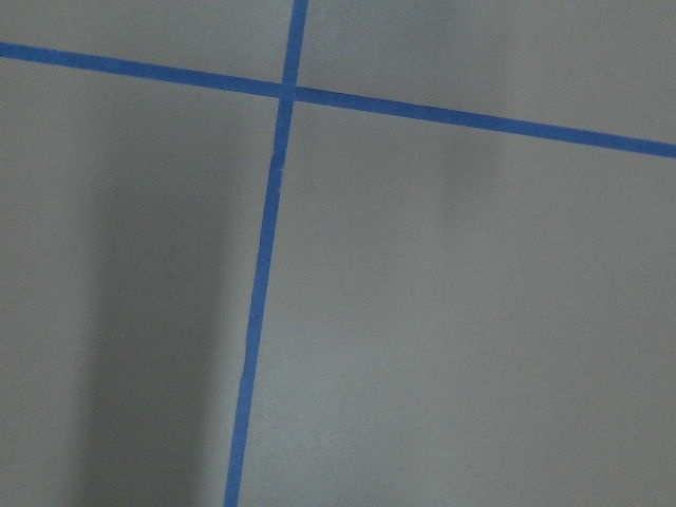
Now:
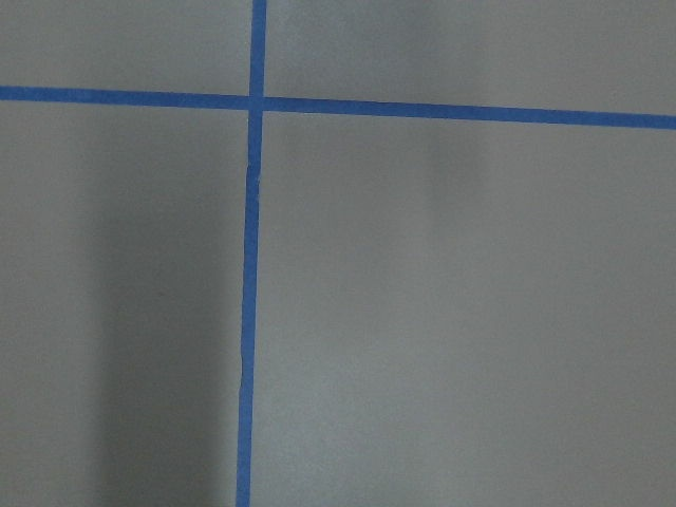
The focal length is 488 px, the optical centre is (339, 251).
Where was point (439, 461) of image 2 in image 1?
[433, 470]
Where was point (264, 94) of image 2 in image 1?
[297, 84]
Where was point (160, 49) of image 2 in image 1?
[194, 25]
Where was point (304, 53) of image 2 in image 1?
[342, 46]
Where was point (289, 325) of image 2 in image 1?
[298, 321]
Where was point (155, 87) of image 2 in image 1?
[186, 64]
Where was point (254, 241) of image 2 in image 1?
[270, 232]
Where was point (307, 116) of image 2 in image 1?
[338, 111]
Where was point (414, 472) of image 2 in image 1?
[406, 479]
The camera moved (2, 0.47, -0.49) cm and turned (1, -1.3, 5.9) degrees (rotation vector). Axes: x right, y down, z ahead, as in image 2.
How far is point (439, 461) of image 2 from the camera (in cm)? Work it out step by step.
Match in image 1: (433, 470)
Lens distortion: small
Corrected for the turn = (433, 470) rotated by (-1, 1.3, -5.9) degrees = (468, 470)
Disparity in x = 468 − 439 = 29 px
Pixels from centre = 468 − 339 = 129 px
Depth = (focal length × move right − pixels from centre × move ahead) ÷ disparity = (488 × 2 − 129 × (-0.49)) ÷ 29 = (976 − (-63.21)) ÷ 29 = 1039.21 ÷ 29 = 35.8 cm
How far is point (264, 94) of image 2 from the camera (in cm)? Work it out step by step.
Match in image 1: (297, 84)
Lens distortion: small
Corrected for the turn = (297, 84) rotated by (-1, 1.3, -5.9) degrees = (292, 98)
Disparity in x = 292 − 264 = 28 px
Pixels from centre = 292 − 339 = -47 px
Depth = (focal length × move right − pixels from centre × move ahead) ÷ disparity = (488 × 2 − (-47) × (-0.49)) ÷ 28 = (976 − 23.03) ÷ 28 = 952.97 ÷ 28 = 34.0 cm
